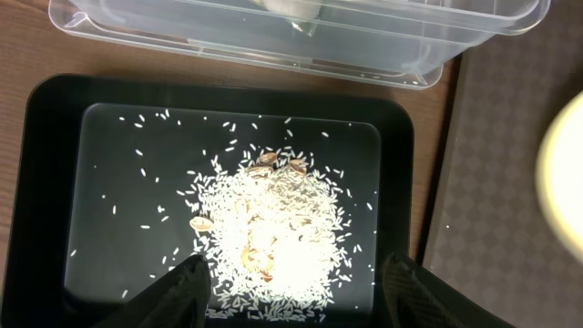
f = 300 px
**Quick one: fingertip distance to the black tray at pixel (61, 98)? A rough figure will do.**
9 in

